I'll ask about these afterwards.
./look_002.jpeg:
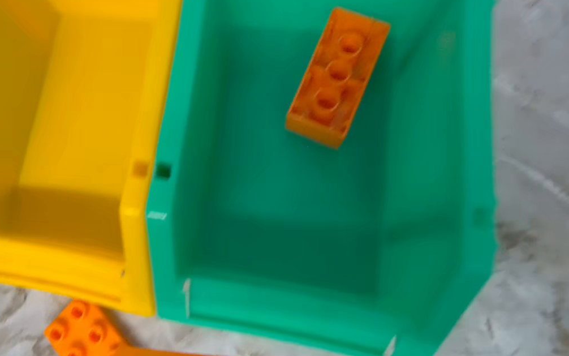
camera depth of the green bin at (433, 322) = 16 cm.
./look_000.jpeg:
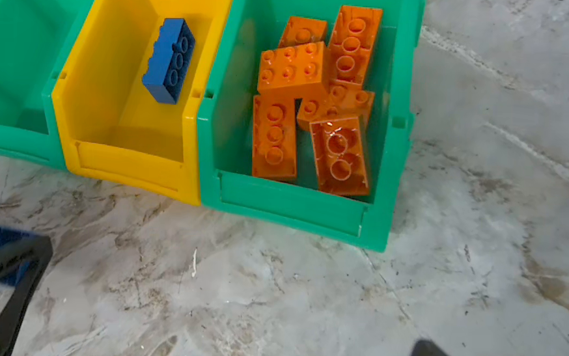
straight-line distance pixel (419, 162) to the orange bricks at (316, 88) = 8 cm.
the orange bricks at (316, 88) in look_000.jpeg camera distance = 31 cm.
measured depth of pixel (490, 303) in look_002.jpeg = 22 cm.
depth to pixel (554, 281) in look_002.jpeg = 22 cm.
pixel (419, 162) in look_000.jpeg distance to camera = 33 cm.
